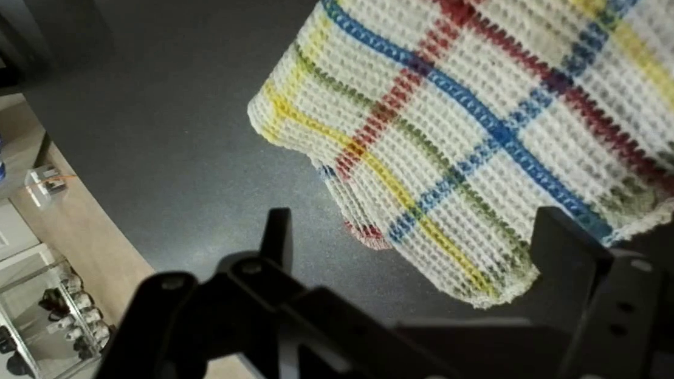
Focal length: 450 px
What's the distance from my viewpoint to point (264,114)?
Roughly 22.7 centimetres
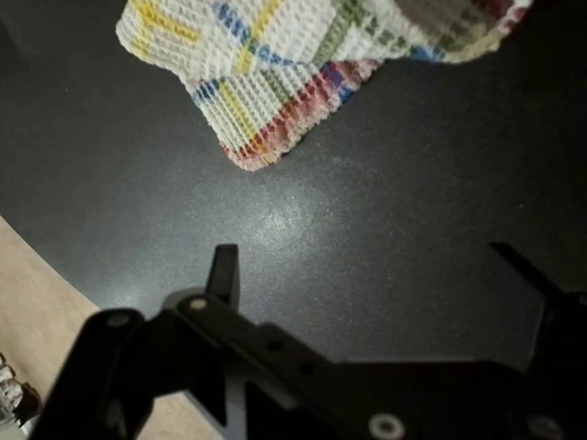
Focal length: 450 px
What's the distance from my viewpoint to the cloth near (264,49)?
Roughly 19.0 centimetres
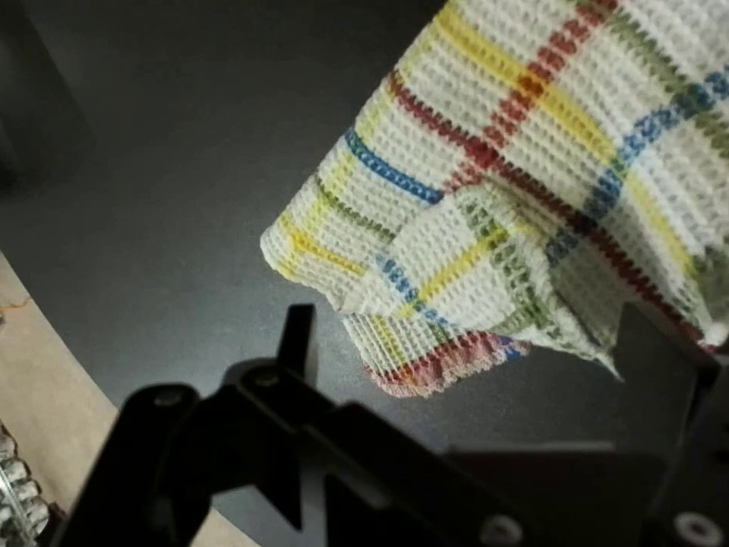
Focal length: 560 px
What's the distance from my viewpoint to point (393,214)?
Roughly 22.9 centimetres
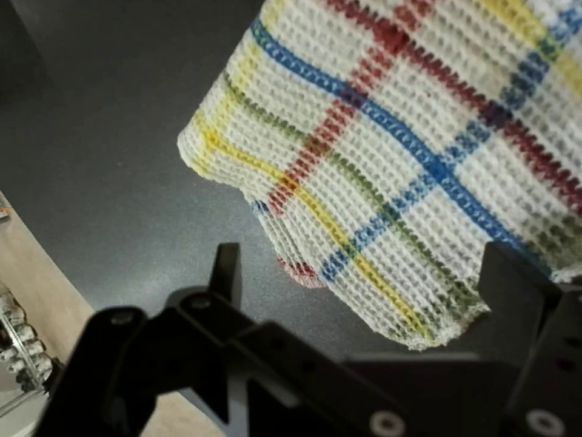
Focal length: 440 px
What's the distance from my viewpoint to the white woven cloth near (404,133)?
Roughly 16.9 centimetres
